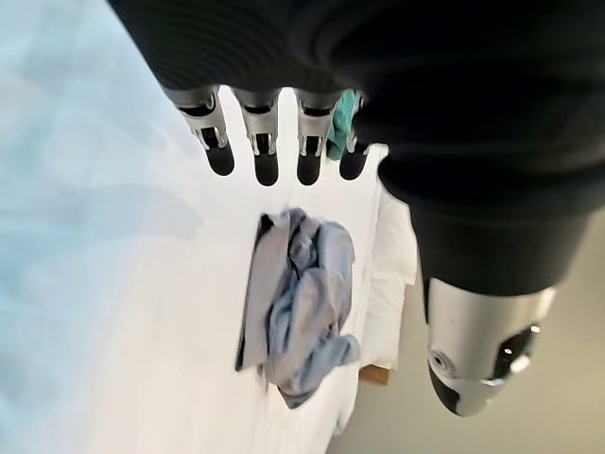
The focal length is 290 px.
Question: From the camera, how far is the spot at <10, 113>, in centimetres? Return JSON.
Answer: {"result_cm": 14.2}

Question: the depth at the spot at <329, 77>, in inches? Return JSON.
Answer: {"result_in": 3.0}

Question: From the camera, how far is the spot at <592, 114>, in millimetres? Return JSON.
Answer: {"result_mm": 51}

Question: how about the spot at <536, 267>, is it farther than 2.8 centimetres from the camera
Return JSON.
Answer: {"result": true}

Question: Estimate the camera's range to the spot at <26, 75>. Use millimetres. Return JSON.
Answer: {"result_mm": 141}

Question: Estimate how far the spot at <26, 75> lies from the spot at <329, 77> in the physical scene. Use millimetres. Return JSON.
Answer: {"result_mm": 160}

